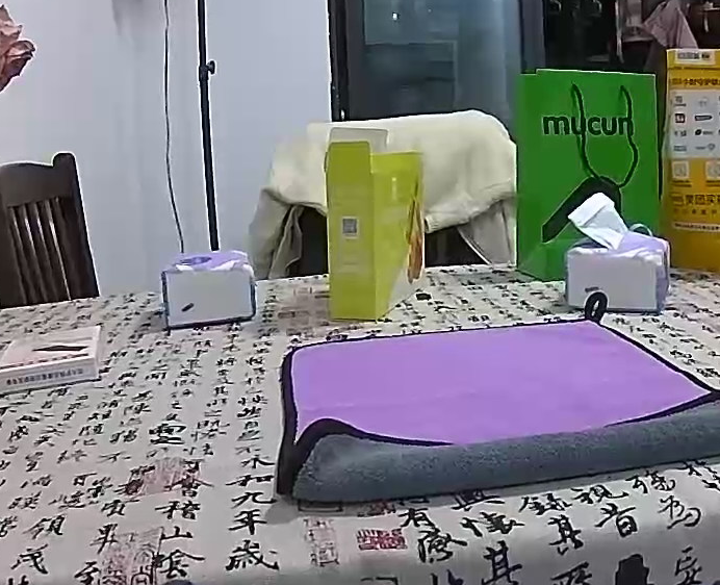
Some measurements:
Input: Where in the image do you see a yellow-green carton, and how far from the camera (in m)?
Output: column 371, row 234, 0.77 meters
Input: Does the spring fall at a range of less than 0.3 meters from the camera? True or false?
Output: I can't answer that: there isn't a spring in the photo.
Input: Which has the larger distance to the camera, the table at column 564, row 536 or the spot at column 674, row 55?
Output: The spot at column 674, row 55 lies farther out.
